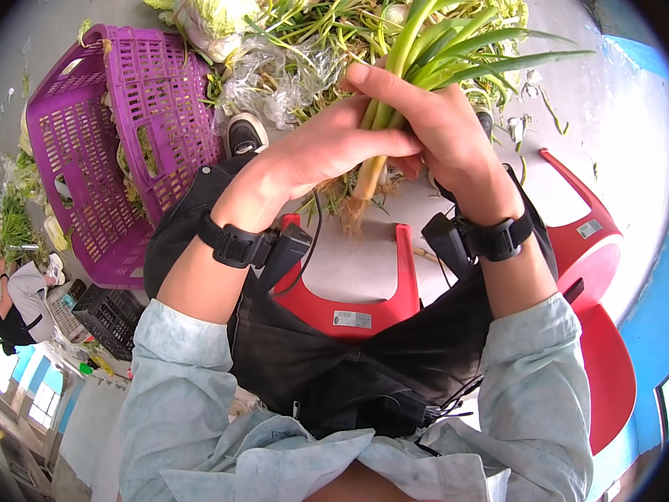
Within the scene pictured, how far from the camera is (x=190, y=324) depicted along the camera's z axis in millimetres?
213

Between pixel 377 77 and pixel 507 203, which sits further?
pixel 507 203

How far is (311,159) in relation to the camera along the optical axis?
18.4 centimetres

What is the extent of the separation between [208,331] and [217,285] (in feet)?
0.173

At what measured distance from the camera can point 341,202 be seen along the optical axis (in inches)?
30.82

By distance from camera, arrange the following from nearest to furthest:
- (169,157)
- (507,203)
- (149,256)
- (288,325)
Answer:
(507,203), (149,256), (288,325), (169,157)

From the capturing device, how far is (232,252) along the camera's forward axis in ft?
0.693

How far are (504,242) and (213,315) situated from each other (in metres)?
0.280

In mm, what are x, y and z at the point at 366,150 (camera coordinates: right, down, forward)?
(25, -74, 181)

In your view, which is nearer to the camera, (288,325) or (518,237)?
(518,237)

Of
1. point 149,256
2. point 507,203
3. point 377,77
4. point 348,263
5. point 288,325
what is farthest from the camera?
point 348,263

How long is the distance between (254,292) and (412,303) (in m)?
0.391

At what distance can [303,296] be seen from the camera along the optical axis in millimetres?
542

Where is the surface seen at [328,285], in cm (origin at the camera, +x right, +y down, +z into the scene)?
(-2.3, 13.1, 97.2)

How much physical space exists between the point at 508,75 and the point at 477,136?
682mm

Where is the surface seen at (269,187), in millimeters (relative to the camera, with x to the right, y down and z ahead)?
(-53, -51, 200)

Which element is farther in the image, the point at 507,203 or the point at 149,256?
the point at 149,256

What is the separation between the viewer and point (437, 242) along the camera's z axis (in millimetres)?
223

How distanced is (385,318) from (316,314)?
0.140 m

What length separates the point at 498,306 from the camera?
9.42 inches

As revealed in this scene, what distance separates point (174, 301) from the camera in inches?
8.24

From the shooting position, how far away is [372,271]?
96.4 centimetres

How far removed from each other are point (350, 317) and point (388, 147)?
1.216 feet
